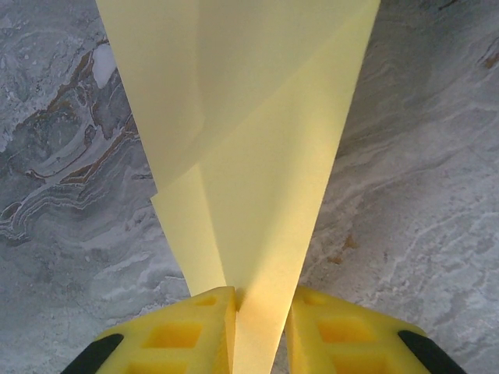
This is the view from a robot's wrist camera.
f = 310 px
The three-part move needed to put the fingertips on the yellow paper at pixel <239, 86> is 0.007 m to the left, 0.057 m up and 0.050 m forward.
